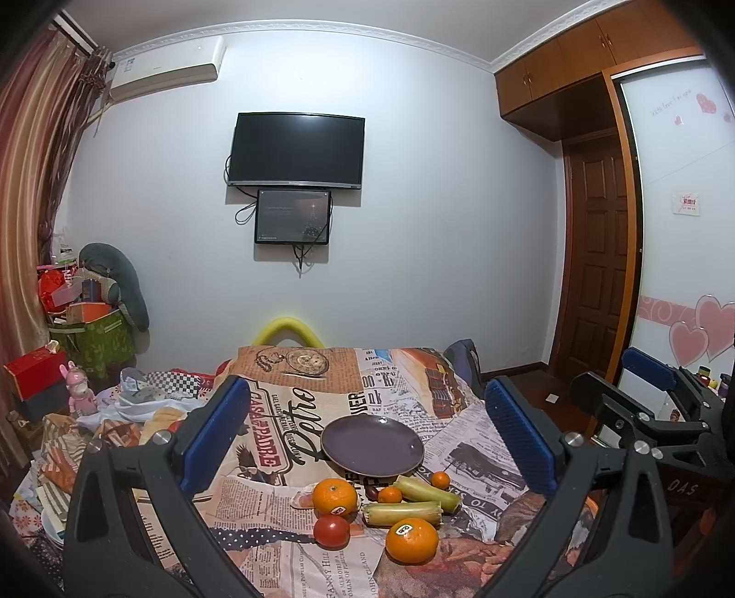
Input: Is the door at (595, 258) less than 2 feet away from where the picture was taken? Answer yes or no.
Output: No
Input: How far from the empty dark purple plate at (372, 445) is the surface at (160, 393)? Measure in feet. Roughly is fine. Write numbers in words.
Output: Two feet
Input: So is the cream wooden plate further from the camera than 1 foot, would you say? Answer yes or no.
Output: Not in the image
Input: Is the red tomato at less than 1.9 feet from the camera? Answer yes or no.
Output: Yes
Input: Depth order question: does the newspaper-print cloth at (294, 414) come after the surface at (332, 240) going away from the camera? Answer yes or no.
Output: No
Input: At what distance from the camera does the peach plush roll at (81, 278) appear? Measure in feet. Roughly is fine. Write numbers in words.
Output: No peach plush roll in view
